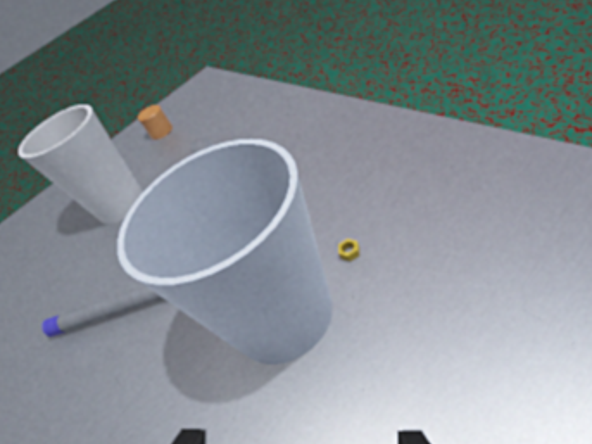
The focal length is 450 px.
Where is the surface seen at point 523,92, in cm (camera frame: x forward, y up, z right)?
(134.7, 38.4, 67.8)

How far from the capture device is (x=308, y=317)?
232 mm

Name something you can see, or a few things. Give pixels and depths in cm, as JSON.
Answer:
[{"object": "marker", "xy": [100, 310], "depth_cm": 32.1}, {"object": "nut", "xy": [349, 246], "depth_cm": 29.2}, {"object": "cup", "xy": [216, 223], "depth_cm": 26.4}, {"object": "cylinder", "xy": [156, 121], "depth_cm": 48.8}]

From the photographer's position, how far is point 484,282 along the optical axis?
24.3 cm

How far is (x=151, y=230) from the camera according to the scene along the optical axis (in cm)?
23.4

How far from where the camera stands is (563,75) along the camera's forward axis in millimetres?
1337

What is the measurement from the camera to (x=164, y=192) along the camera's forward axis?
24.1 centimetres

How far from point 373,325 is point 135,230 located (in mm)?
137

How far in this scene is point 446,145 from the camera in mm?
329

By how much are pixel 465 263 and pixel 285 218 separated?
4.91 inches

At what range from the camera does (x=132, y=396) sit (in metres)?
0.274

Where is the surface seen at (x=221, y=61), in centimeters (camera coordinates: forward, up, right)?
(235.0, 82.6, -38.2)

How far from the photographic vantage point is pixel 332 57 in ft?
6.356
